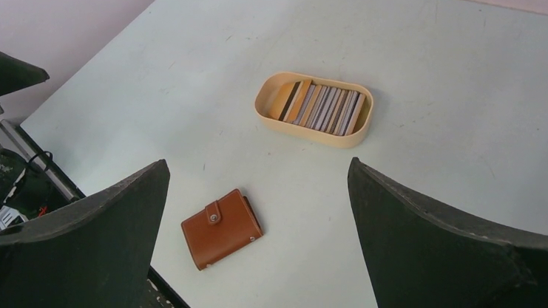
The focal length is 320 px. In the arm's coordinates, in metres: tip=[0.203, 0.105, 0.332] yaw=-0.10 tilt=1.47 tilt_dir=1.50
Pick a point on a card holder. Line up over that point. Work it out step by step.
Card holder: at (222, 228)
Where the gripper would land: (324, 275)
Error right in the picture ≈ -0.138 m
Error up in the picture ≈ 0.067 m
Picture right, in the arm's axes = (cos(yaw), sin(yaw)) = (cos(-0.10), sin(-0.10)) = (0.995, -0.100)
Picture up, in the arm's axes = (-sin(yaw), cos(yaw)) = (0.100, 0.995)
Move = error right × picture right + error up × picture up = -0.138 × (0.995, -0.100) + 0.067 × (0.100, 0.995) = (-0.131, 0.080) m
Target = tip + move = (0.203, 0.105) + (-0.131, 0.080) = (0.072, 0.185) m
Length of the move = √((-0.131)² + 0.080²) = 0.153 m
Lined up before the move (within 0.02 m)? 0.153 ≥ 0.02, so no
